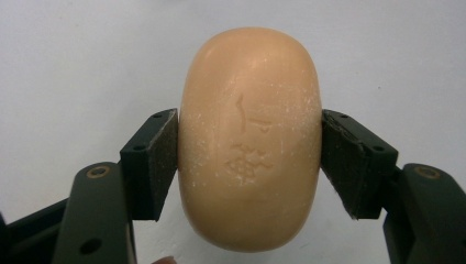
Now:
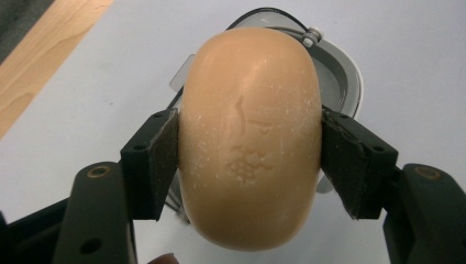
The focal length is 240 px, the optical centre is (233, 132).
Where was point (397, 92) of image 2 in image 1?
out of view
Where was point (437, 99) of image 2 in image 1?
out of view
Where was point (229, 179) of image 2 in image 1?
moved
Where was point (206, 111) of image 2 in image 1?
moved
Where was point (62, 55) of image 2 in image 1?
out of view
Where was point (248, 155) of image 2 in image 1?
moved
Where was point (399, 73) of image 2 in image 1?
out of view
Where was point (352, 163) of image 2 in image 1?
on the gripper
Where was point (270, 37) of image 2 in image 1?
moved
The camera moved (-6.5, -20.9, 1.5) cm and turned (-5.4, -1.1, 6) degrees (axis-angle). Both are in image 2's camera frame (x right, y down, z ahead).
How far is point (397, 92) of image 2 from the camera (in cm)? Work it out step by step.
Match in image 1: out of view, so can't triangulate
Depth by eye ≈ 17.6 cm
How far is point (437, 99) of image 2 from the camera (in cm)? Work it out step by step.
Match in image 1: out of view, so can't triangulate
Depth by eye ≈ 17.4 cm
